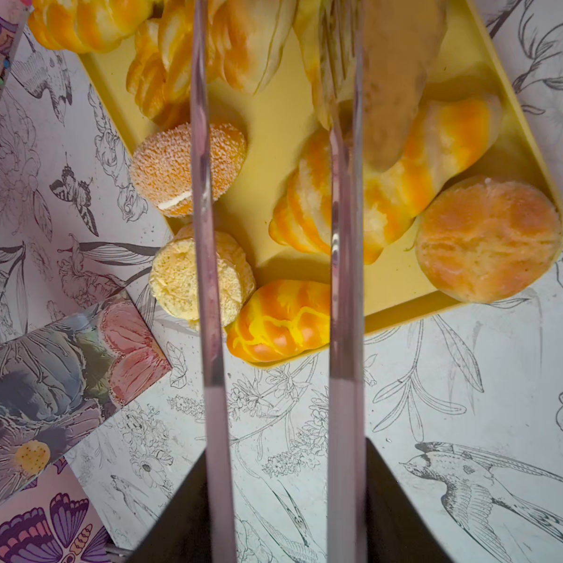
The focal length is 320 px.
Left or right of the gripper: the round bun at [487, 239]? Right.
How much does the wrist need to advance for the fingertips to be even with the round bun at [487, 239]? 90 millimetres.
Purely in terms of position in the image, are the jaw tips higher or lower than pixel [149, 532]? Higher.
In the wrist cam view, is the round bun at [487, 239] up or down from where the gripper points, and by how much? Up by 32 millimetres.
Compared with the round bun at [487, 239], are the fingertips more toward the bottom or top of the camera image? Bottom.
